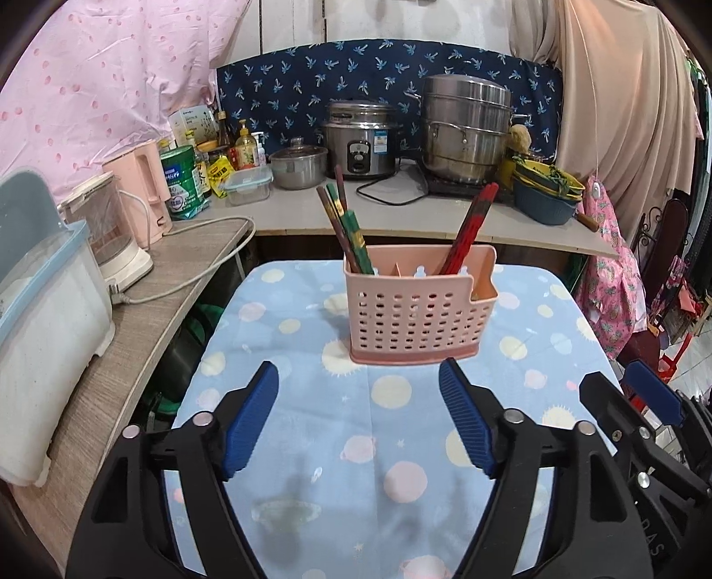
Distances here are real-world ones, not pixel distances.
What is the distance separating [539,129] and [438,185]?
1.907ft

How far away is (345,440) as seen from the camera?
277 mm

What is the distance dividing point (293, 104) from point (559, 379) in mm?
1199

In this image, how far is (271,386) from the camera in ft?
0.339

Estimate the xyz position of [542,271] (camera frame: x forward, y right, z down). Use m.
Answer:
(0.515, 0.418, -0.038)

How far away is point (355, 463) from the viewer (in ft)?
0.835

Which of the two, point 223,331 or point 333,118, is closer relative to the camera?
point 223,331

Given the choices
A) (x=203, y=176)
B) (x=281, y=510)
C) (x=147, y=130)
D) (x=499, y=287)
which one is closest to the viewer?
(x=281, y=510)

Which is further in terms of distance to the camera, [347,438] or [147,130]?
[147,130]

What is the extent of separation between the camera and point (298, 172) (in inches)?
29.78

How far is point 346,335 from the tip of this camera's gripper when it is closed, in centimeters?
27.3

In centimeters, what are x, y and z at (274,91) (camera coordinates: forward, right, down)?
(86.2, -33.3, -79.6)

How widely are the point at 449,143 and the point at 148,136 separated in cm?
91.2

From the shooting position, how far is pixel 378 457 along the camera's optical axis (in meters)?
0.260

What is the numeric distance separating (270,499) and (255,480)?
1.13 inches

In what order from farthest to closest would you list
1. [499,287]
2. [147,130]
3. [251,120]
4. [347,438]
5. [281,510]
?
[251,120] > [147,130] > [499,287] > [347,438] > [281,510]

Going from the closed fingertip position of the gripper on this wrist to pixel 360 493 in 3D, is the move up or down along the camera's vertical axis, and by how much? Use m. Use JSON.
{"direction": "down", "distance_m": 0.178}

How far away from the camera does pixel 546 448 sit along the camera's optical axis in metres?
0.054

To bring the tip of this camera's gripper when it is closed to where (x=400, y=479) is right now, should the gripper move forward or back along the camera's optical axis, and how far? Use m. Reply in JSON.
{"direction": "forward", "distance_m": 0.107}

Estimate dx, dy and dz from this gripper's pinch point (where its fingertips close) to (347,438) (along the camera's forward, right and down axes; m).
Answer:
(0.147, -0.011, 0.136)

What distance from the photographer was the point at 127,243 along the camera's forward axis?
41.4 cm

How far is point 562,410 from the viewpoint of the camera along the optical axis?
0.878 ft

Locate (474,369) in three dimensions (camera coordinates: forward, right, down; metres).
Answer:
(0.343, 0.162, 0.111)

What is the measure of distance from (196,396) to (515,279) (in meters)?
0.598

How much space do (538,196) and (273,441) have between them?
806mm

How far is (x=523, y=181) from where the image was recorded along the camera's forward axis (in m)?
0.628

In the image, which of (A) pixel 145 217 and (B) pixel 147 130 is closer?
(A) pixel 145 217
